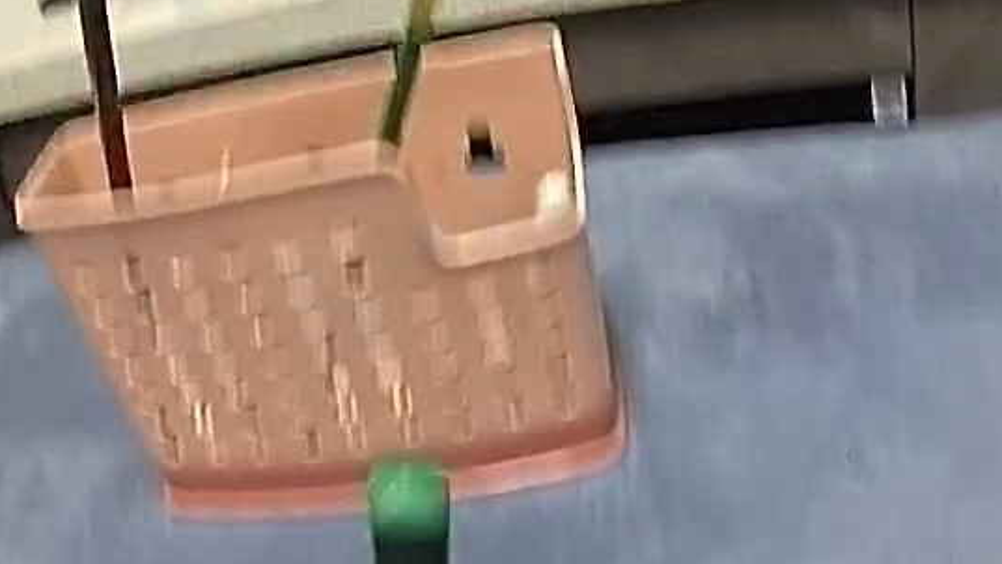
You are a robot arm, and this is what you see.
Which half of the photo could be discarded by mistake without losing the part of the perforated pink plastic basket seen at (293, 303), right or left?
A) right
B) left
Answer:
A) right
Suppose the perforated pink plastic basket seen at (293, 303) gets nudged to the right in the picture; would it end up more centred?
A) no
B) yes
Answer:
B) yes
